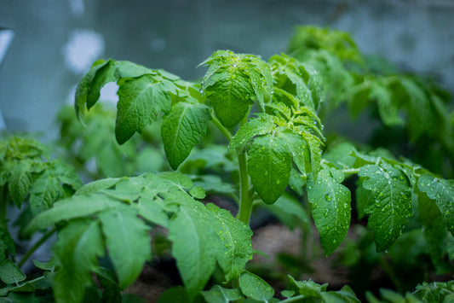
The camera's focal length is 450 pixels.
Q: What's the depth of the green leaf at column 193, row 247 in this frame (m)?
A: ~0.296 m
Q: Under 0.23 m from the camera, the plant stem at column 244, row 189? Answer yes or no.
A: no
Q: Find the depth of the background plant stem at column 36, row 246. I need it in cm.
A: ~43.8 cm
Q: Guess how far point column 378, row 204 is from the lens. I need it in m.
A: ~0.355 m
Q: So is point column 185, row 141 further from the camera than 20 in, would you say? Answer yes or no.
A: no
